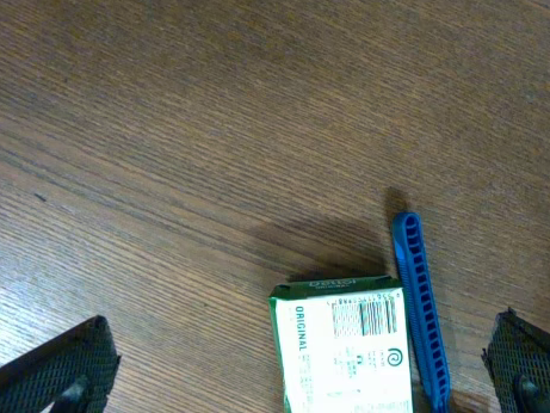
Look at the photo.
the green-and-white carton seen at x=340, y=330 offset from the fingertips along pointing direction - 1.8 in
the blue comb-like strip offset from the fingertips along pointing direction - 3.2 in
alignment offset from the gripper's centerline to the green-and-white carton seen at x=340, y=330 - right: 0.6 in, down: 1.7 in
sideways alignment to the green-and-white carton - right: 0.6 in
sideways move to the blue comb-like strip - right: 1.8 in
